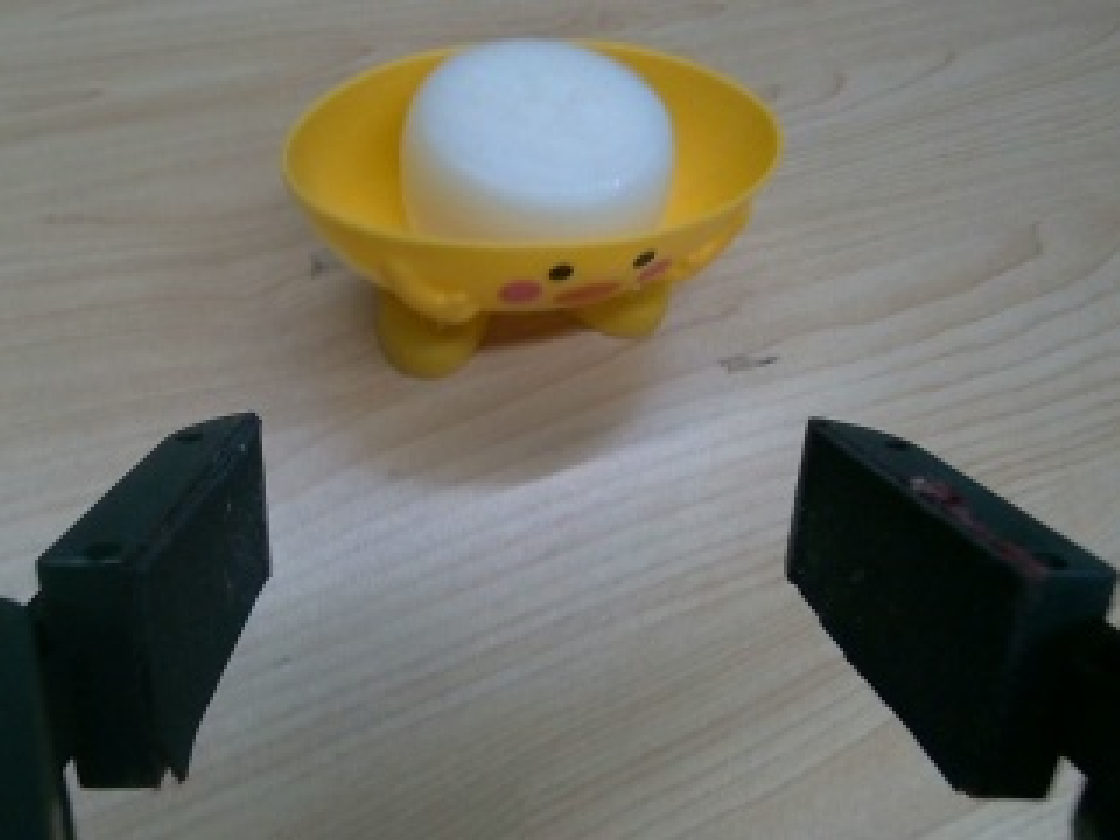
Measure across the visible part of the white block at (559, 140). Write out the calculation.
Real size ~ 6.3 cm
Edges: (404, 140), (673, 140)
Size in pixels = 673 - 404 = 269 px
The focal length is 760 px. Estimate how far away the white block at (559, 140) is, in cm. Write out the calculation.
Distance = focal length * real size / size in pixels = 760 * 6.3 / 269 = 17.8 cm
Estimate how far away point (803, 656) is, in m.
0.179
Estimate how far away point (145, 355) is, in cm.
20.3
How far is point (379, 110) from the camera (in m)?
0.193
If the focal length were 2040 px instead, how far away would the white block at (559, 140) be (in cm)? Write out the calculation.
Distance = focal length * real size / size in pixels = 2040 * 6.3 / 269 = 47.8 cm
